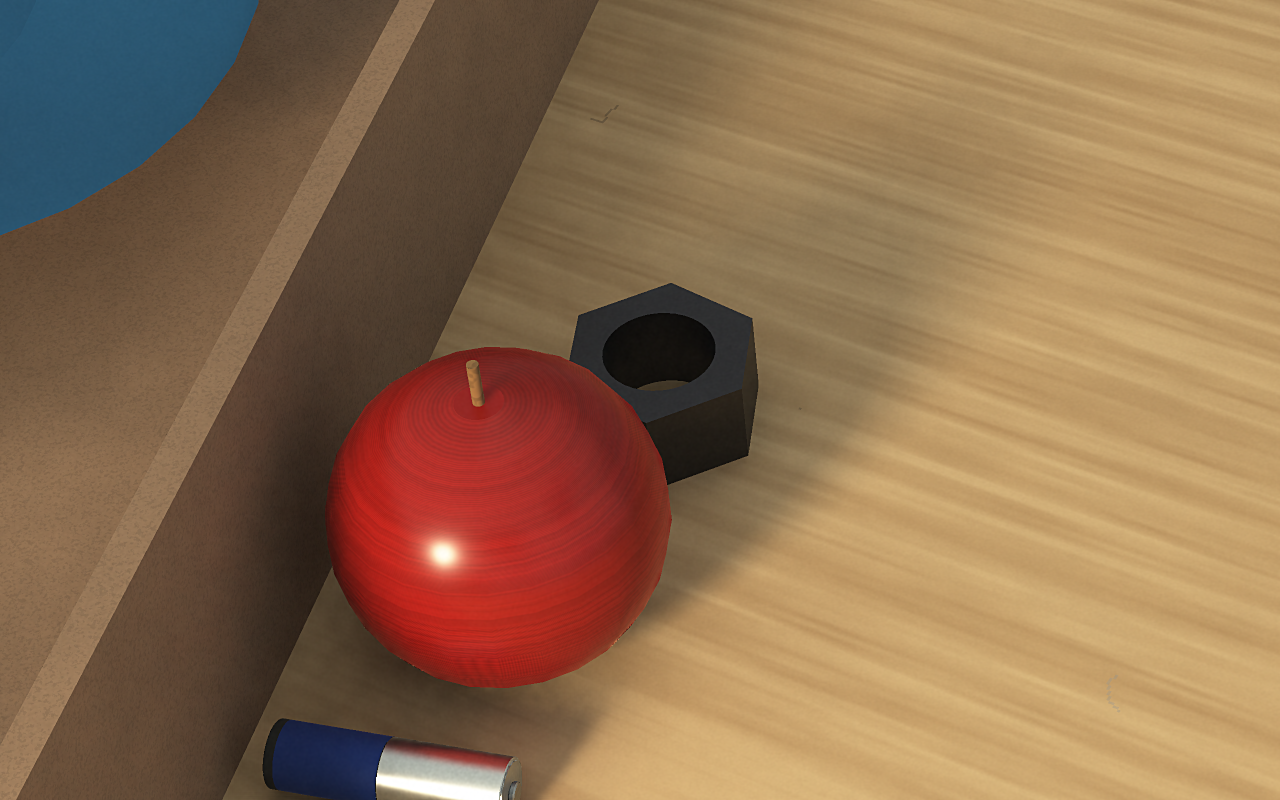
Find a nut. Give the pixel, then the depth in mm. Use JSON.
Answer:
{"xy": [677, 351], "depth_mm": 763}

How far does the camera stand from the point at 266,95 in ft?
2.799

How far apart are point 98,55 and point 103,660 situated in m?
0.222

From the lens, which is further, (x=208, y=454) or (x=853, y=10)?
(x=853, y=10)

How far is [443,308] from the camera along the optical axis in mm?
787

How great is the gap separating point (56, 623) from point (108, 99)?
13.3 cm

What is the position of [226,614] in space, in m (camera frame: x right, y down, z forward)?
(-0.082, 0.042, 0.683)

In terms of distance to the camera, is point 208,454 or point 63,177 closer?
point 208,454

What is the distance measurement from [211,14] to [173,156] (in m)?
0.042

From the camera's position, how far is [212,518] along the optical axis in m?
0.669

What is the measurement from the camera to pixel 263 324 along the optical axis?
0.683 m

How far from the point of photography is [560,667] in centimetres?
68.6

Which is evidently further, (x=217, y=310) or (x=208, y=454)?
(x=217, y=310)

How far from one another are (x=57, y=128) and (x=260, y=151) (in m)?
0.065

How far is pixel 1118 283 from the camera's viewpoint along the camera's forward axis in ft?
2.557

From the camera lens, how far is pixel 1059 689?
0.694 m

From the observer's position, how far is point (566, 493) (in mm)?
668

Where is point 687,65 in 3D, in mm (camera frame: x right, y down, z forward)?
(12, -82, 851)
